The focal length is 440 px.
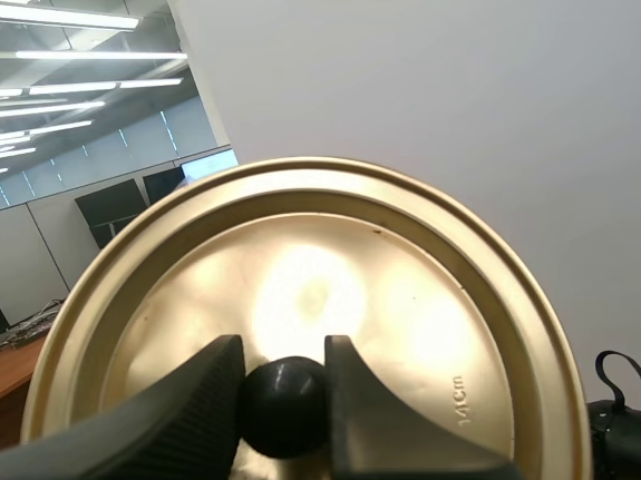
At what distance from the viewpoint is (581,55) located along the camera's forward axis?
462 mm

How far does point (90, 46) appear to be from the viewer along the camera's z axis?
4315 mm

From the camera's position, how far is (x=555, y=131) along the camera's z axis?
0.499 metres

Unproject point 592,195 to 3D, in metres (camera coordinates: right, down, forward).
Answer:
(0.326, -0.054, 0.508)

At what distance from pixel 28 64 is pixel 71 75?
35.5cm

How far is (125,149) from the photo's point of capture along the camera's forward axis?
462.2 cm

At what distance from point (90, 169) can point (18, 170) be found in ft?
2.048

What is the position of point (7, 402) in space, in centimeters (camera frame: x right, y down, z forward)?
(-108.8, 56.7, 151.5)

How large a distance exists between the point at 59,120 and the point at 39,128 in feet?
0.658

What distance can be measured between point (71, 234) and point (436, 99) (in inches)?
101.03

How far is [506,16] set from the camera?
0.477m

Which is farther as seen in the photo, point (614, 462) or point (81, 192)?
point (81, 192)

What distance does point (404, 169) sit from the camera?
0.589 m

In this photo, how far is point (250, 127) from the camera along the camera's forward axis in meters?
0.662

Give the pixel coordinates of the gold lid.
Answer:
[413, 313]

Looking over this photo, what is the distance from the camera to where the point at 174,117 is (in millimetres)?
4630

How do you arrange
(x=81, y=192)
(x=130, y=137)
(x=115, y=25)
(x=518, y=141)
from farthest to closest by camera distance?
(x=130, y=137)
(x=115, y=25)
(x=81, y=192)
(x=518, y=141)

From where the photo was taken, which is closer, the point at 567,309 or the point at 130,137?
the point at 567,309
